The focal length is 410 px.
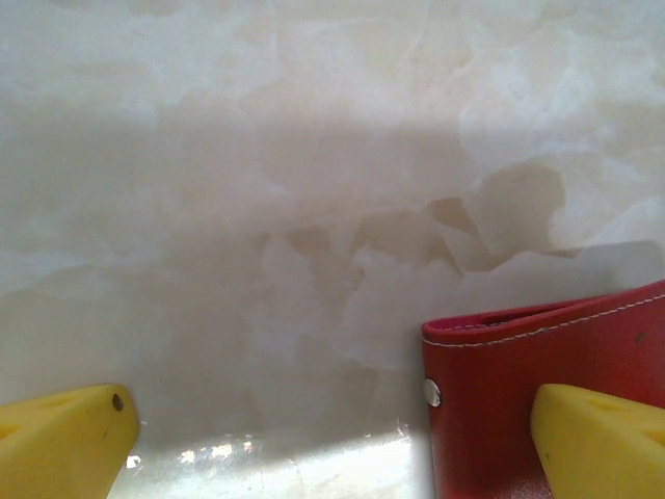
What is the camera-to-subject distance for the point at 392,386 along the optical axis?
0.345ft

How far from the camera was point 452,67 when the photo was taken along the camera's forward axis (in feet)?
0.330

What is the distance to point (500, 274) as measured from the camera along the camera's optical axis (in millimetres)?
109

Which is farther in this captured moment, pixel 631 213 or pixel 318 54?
pixel 631 213

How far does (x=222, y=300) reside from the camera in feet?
0.310

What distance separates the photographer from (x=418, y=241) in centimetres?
10.3

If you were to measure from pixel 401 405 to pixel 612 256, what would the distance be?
0.074 m

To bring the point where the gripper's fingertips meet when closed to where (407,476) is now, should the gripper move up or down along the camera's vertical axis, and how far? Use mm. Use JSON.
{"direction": "down", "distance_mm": 26}

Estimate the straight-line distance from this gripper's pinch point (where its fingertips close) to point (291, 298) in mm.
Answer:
25

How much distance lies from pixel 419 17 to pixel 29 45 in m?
0.085

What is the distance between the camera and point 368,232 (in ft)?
0.328

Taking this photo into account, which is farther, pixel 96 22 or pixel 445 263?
pixel 445 263

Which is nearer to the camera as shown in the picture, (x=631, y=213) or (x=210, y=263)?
(x=210, y=263)

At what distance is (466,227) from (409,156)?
2.4 cm

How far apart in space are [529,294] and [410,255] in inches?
1.46

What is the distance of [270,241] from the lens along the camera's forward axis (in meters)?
0.095

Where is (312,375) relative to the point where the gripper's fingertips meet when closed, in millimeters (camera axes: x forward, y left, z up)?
(7, 4, 4)

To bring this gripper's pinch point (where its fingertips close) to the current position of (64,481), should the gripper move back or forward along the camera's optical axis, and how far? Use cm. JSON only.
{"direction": "back", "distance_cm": 2.1}

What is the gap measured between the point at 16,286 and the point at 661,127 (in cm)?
16.9

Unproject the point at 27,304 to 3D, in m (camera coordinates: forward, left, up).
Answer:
(0.086, 0.063, -0.011)

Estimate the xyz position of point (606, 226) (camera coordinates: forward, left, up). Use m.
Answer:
(0.115, -0.079, 0.008)

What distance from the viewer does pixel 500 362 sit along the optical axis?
3.60 inches

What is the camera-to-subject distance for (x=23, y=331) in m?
0.086

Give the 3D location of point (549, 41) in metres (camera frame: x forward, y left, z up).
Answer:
(0.105, -0.058, 0.055)

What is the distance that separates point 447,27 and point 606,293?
8.6 centimetres
